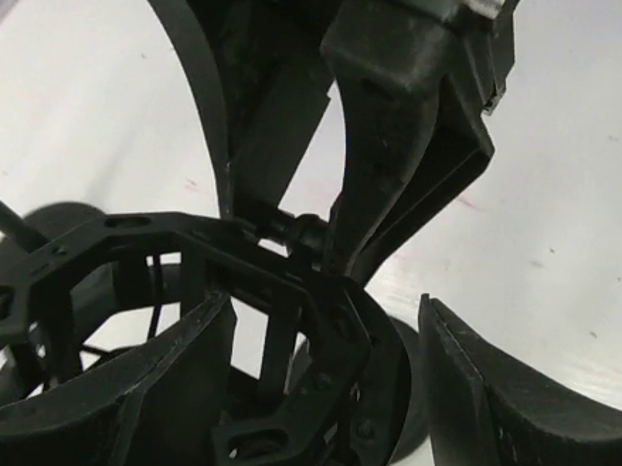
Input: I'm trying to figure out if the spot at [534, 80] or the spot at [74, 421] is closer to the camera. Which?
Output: the spot at [74, 421]
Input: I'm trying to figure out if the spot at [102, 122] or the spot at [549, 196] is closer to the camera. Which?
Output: the spot at [549, 196]
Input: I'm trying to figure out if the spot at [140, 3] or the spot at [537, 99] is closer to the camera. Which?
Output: the spot at [537, 99]
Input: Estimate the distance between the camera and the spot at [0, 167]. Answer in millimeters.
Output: 547mm
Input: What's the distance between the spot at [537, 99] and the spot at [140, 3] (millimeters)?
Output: 441mm
